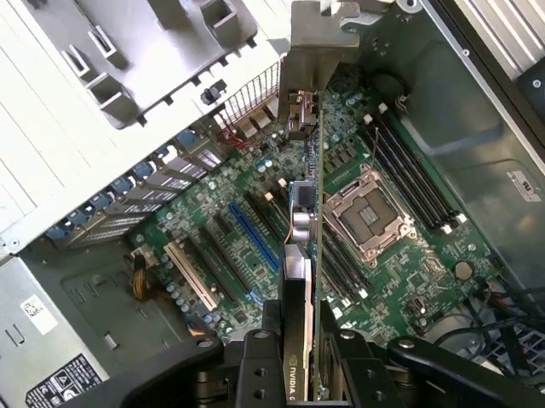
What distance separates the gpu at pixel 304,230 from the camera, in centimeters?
15.8 cm.
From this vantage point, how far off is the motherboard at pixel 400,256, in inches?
14.8 in.
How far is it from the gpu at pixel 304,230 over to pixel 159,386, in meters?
0.090 m.
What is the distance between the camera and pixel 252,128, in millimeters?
356 mm.
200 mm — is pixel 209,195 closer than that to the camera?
Nope.
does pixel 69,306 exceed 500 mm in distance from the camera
Nope.
